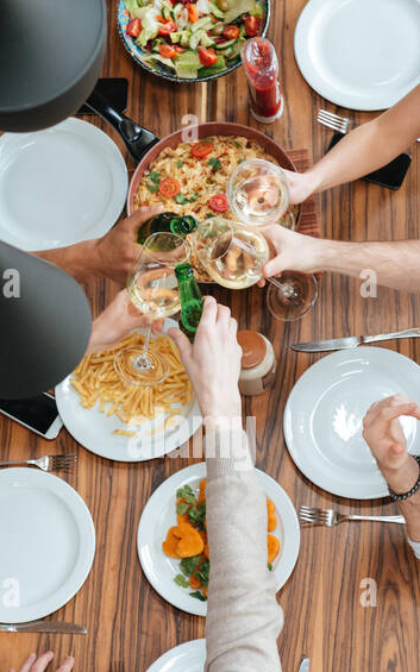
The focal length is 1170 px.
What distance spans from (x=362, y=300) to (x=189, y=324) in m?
0.33

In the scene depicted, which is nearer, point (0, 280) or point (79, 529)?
point (0, 280)

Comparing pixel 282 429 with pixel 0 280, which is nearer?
pixel 0 280

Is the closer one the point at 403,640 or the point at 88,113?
the point at 403,640

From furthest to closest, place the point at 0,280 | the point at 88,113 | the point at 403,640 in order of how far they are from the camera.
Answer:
the point at 88,113 → the point at 403,640 → the point at 0,280

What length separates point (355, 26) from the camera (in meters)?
2.27

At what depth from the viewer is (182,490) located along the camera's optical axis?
1943 mm

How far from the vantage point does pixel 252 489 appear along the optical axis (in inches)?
68.3

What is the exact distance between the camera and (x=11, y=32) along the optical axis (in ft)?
4.26

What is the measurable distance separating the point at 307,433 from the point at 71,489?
410mm

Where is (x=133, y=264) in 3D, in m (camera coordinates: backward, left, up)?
(-2.04, 0.13, 0.12)

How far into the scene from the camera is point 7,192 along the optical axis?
7.28 feet

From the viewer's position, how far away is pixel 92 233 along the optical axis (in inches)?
85.1

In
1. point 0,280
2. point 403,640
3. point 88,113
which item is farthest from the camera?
point 88,113

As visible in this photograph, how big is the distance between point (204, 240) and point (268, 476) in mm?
408

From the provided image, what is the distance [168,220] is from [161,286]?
0.42 ft

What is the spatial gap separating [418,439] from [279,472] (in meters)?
0.24

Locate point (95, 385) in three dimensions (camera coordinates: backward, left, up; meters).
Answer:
(-2.01, 0.20, -0.09)

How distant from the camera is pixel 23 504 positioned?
1.99 m

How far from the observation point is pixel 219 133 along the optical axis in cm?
212

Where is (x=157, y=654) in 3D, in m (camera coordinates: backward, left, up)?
(-1.87, 0.09, -0.52)

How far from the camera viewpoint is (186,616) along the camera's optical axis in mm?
1889

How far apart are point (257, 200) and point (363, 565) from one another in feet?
2.10
